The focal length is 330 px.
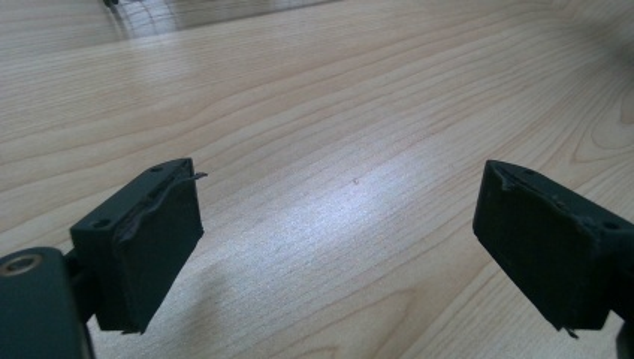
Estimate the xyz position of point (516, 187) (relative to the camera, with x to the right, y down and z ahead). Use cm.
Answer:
(5.0, 0.2, 8.1)

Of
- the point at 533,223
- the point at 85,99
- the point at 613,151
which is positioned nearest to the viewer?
the point at 533,223

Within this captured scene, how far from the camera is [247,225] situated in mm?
136

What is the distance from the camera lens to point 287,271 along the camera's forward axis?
12.9 centimetres

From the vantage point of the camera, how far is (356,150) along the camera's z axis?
0.168m

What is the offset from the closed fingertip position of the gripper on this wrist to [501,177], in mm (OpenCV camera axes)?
(40, -3, -25)

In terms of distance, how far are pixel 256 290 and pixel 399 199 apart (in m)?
0.078

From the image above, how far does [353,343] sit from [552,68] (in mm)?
258

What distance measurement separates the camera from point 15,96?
0.151 metres

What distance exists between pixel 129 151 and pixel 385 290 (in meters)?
0.127

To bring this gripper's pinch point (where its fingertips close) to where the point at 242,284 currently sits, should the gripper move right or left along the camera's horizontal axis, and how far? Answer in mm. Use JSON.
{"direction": "left", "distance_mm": 38}

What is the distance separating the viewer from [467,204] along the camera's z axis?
16.2 cm

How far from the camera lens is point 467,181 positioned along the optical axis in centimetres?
17.0

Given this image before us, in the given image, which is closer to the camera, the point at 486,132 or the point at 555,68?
the point at 486,132

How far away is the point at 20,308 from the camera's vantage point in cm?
5.1

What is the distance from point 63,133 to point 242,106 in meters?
0.081

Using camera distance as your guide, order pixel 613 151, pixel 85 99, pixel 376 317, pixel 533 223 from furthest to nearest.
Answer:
pixel 613 151 > pixel 85 99 > pixel 376 317 > pixel 533 223

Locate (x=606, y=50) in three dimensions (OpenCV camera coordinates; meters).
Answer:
(0.251, -0.113, 0.280)

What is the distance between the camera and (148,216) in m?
0.072

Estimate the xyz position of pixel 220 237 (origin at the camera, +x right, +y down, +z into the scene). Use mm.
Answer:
(-39, 23, 131)

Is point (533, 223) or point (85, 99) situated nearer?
point (533, 223)

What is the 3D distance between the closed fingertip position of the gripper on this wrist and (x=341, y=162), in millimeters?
52

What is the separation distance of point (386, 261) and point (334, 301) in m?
0.029

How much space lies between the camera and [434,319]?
5.03 inches

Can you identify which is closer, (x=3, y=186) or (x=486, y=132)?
(x=3, y=186)

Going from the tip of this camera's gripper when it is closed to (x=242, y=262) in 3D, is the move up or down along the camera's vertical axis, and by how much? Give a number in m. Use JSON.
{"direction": "down", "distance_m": 0.031}
